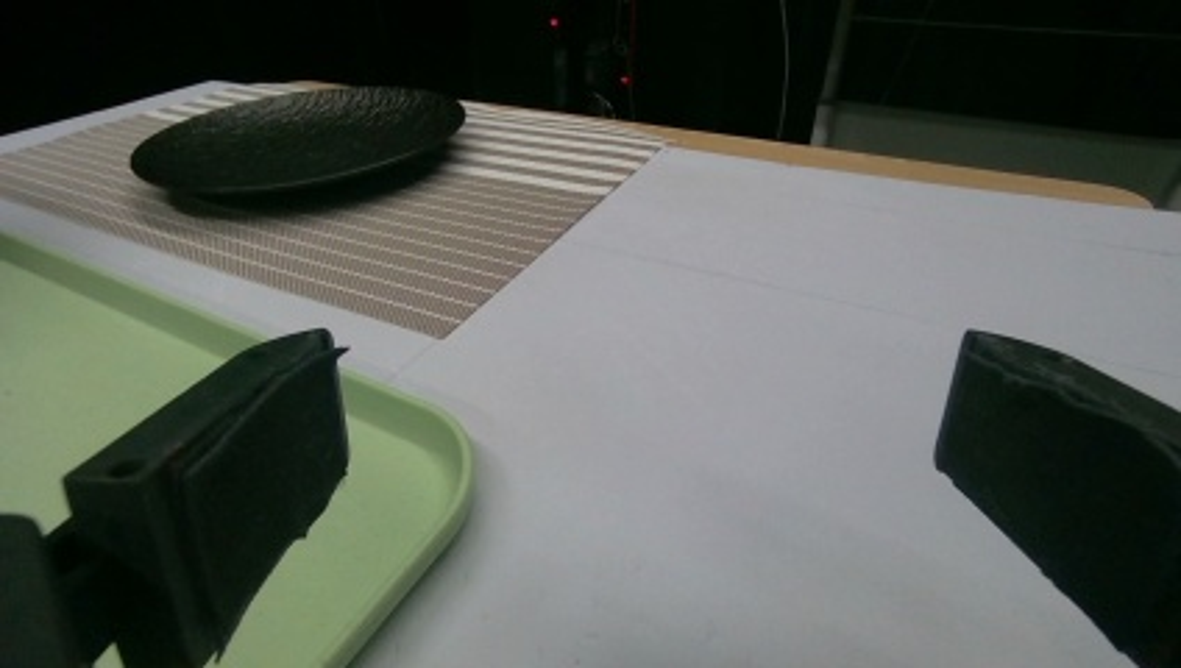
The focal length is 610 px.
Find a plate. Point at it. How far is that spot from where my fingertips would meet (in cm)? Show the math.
Where the fingertips would meet: pixel (637, 369), depth ≈ 11.2 cm
Plate: pixel (313, 137), depth ≈ 42.9 cm
Ahead = object depth - fingertip depth = 42.9 - 11.2 = 31.7 cm
Right of the fingertips ≈ -20.5 cm
Down from the fingertips ≈ -14.6 cm
Straight-line distance = √(ahead² + right² + down²) = √(31.7² + (-20.5)² + (-14.6)²) = 40.5 cm
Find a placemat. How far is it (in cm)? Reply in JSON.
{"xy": [405, 254], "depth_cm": 30.2}
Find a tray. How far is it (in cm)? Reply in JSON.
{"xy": [110, 346], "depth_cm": 23.9}
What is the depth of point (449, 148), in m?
0.427
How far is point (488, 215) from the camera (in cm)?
33.4
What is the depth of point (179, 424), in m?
0.061
